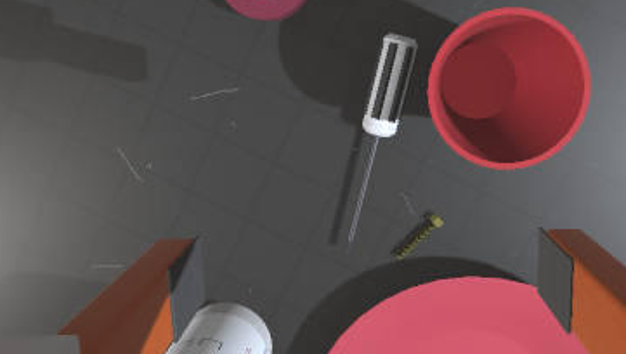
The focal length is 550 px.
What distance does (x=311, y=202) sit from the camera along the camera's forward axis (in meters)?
0.37

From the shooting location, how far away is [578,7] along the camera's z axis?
12.42 inches

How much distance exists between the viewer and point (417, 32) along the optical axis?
13.08 inches

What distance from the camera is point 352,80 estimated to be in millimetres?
344

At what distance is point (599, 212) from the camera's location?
34.1 centimetres

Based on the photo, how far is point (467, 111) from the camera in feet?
1.10

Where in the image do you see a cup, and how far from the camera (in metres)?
(508, 87), 0.328 metres

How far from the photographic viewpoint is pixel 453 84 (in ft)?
1.09

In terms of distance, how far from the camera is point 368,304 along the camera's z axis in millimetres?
376

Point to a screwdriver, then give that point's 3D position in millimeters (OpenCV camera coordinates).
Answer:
[385, 103], at (46, -44, 323)

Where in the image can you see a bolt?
(420, 235)
